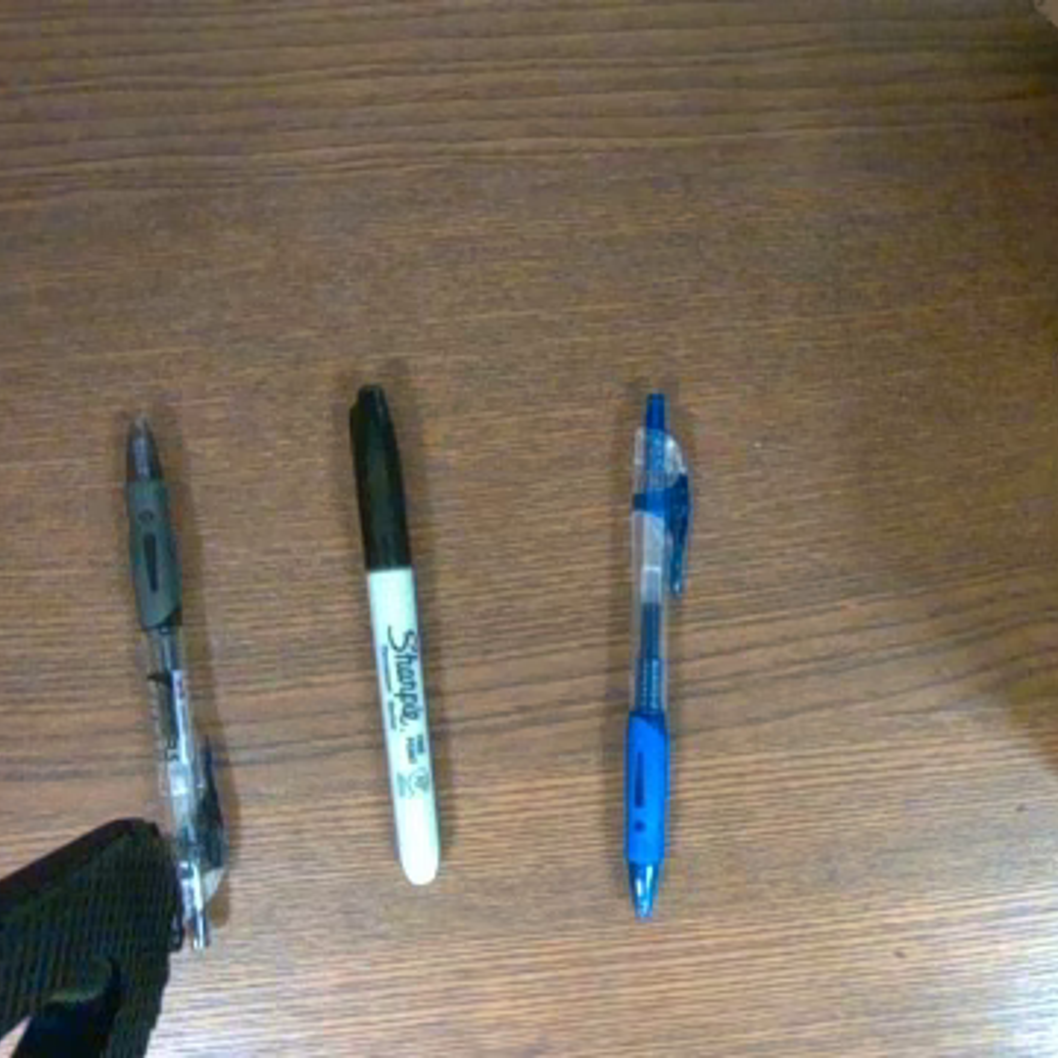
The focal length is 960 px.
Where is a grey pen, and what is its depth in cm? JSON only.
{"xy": [186, 762], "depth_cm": 26.0}
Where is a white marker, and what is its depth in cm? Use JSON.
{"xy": [374, 442], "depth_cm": 26.0}
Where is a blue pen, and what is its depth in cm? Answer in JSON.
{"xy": [662, 483], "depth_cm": 26.5}
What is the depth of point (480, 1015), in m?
0.27
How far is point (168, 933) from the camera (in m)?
0.10
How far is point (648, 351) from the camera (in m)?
0.27
